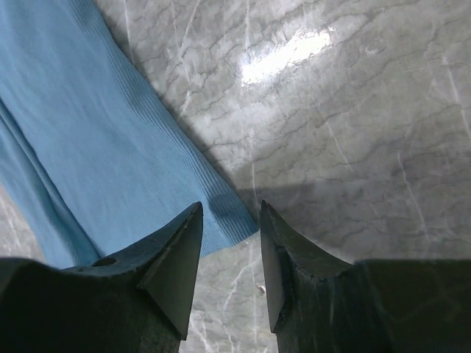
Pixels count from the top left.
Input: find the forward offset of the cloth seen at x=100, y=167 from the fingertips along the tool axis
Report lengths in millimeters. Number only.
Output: 59
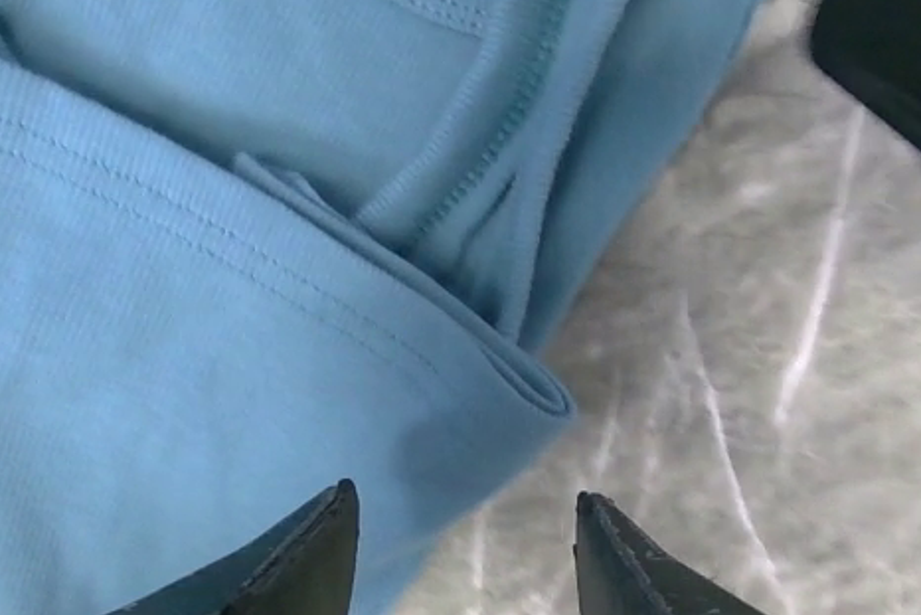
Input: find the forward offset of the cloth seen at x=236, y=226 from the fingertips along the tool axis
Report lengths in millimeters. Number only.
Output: 45
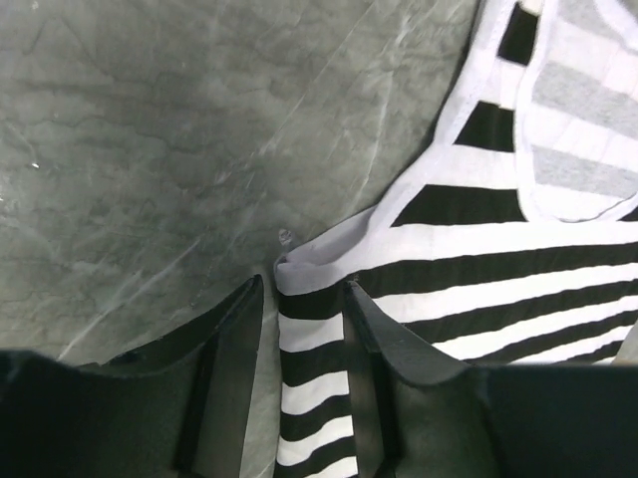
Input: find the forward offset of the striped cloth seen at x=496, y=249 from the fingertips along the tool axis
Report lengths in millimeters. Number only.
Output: 61
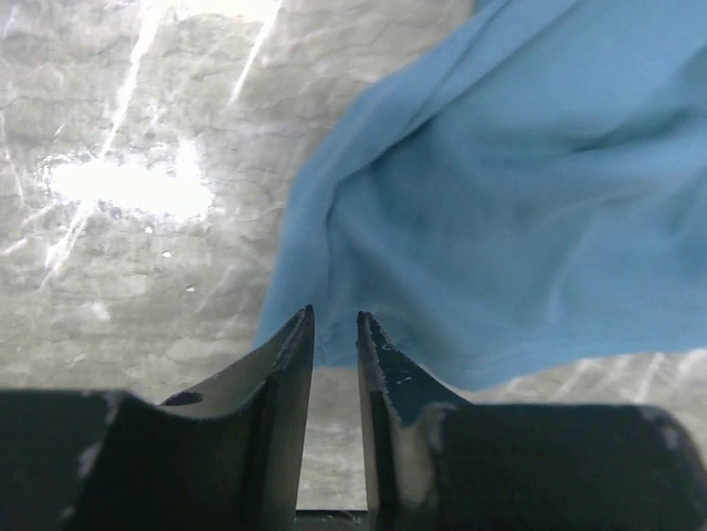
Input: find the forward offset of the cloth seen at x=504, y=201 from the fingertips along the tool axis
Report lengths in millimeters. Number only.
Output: 43
